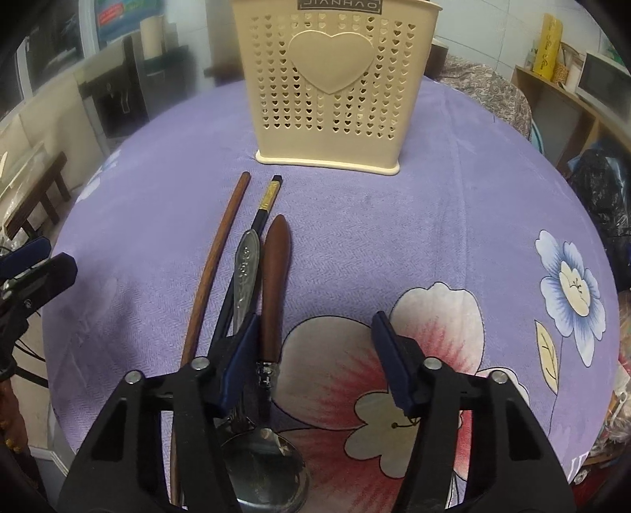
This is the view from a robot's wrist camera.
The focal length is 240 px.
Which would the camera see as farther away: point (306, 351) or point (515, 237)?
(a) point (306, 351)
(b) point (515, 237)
(b) point (515, 237)

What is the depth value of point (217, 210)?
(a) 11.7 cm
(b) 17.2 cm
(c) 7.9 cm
(b) 17.2 cm

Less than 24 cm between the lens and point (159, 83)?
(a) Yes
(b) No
(b) No

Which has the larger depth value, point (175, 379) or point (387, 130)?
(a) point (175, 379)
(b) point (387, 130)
(b) point (387, 130)

